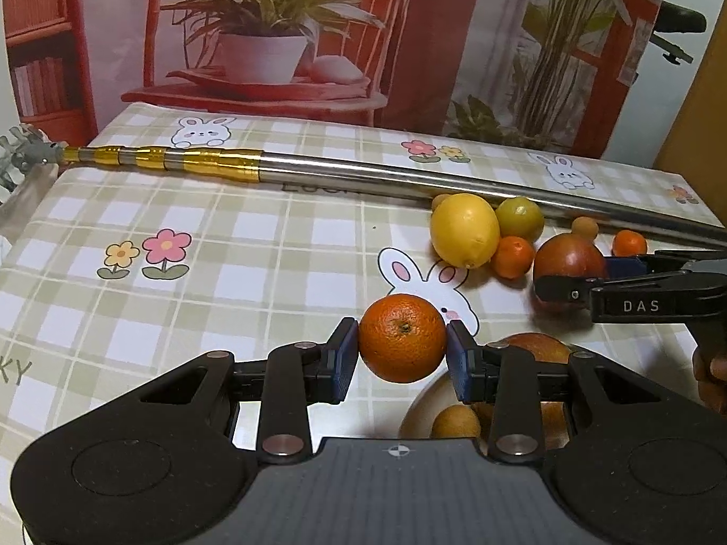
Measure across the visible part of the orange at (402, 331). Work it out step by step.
True span ≈ 3.4 cm
Edge pixels: (402, 294), (402, 383)
Span in the image = 383 - 294 = 89 px
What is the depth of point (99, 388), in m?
0.183
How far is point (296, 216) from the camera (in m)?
0.341
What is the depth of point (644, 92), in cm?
93.3
